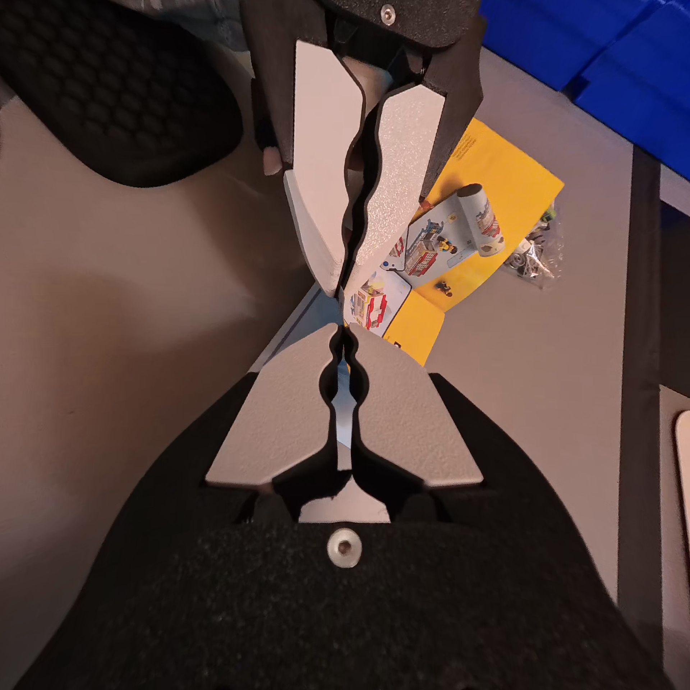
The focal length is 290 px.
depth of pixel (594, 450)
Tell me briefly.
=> About 25.9 cm from the camera.
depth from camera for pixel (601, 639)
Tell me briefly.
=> 4.3 cm from the camera.
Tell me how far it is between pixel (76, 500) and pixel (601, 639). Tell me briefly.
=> Approximately 22.8 cm.
